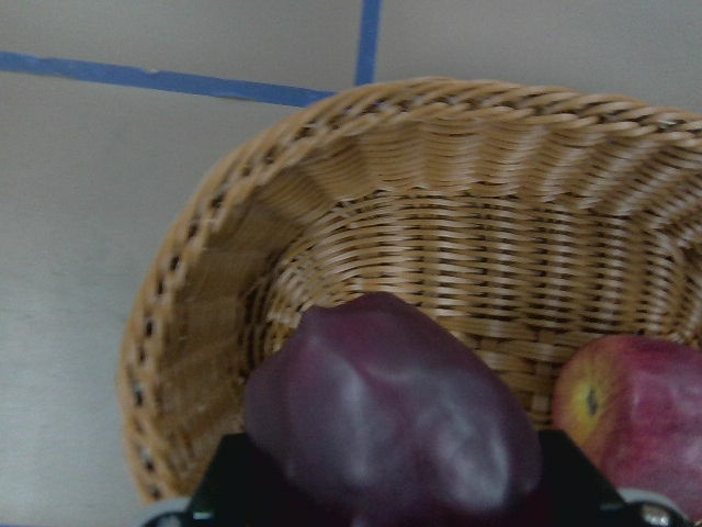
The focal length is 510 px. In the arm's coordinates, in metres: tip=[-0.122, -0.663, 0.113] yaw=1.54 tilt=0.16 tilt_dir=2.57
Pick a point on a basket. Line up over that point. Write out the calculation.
Basket: at (530, 213)
Going straight down, the gripper lands at: (391, 450)
Error right in the picture ≈ 0.090 m
Error up in the picture ≈ 0.088 m
Picture right, in the arm's axes = (cos(yaw), sin(yaw)) = (cos(1.54), sin(1.54)) = (0.031, 1.000)
Picture up, in the arm's axes = (-sin(yaw), cos(yaw)) = (-1.000, 0.031)
Move = error right × picture right + error up × picture up = 0.090 × (0.031, 1.000) + 0.088 × (-1.000, 0.031) = (-0.085, 0.093) m
New position = tip + move = (-0.122, -0.663) + (-0.085, 0.093) = (-0.207, -0.570) m
Distance to move = √((-0.085)² + 0.093²) = 0.126 m
Lined up to begin with (within 0.02 m)? 0.126 ≥ 0.02, so no
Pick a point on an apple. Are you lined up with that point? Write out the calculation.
Apple: at (642, 433)
Going straight down, the gripper lands at: (391, 450)
Error right in the picture ≈ 0.110 m
Error up in the picture ≈ -0.012 m, after correcting for the viewing angle (in raw pixels, the point is above the landing spot)
Picture right, in the arm's axes = (cos(yaw), sin(yaw)) = (cos(1.54), sin(1.54)) = (0.031, 1.000)
Picture up, in the arm's axes = (-sin(yaw), cos(yaw)) = (-1.000, 0.031)
Move = error right × picture right + error up × picture up = 0.110 × (0.031, 1.000) + (-0.012) × (-1.000, 0.031) = (0.015, 0.110) m
New position = tip + move = (-0.122, -0.663) + (0.015, 0.110) = (-0.107, -0.553) m
Distance to move = √(0.015² + 0.110²) = 0.111 m
Lined up (within 0.02 m)? 0.111 ≥ 0.02, so no
